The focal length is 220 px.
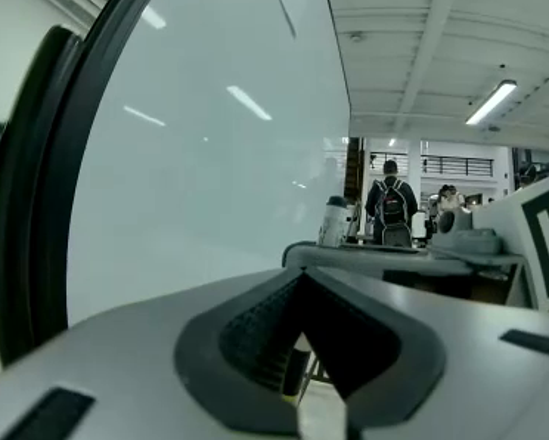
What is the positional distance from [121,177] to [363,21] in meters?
2.428

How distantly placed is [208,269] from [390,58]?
2.822 meters

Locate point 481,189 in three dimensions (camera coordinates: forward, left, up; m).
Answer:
(3.086, -3.778, 0.343)

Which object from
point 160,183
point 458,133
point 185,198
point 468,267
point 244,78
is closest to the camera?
point 468,267

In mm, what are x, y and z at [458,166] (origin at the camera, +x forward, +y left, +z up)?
(3154, -3305, 812)

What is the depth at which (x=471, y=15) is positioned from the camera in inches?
36.82

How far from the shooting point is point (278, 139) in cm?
30.8

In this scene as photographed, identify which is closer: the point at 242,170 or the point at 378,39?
the point at 242,170

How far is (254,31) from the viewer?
0.194 m

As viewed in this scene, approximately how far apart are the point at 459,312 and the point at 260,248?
265 mm

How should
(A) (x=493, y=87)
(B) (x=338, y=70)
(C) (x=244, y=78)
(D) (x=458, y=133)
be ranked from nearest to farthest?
(C) (x=244, y=78), (B) (x=338, y=70), (A) (x=493, y=87), (D) (x=458, y=133)

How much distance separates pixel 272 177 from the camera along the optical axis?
1.030ft

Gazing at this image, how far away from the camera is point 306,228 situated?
1.719ft

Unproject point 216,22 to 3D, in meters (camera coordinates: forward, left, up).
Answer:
(0.144, 0.057, 0.167)

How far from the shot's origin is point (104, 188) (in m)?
0.114

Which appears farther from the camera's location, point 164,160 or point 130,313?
point 164,160

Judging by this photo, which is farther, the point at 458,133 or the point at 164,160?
the point at 458,133

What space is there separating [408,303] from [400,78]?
10.450 ft

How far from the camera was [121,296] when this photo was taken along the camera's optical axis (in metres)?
0.138

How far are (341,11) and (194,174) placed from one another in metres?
2.293

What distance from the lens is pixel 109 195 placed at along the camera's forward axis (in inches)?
4.69

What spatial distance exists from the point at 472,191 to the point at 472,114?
1653mm

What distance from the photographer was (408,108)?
2.758 meters
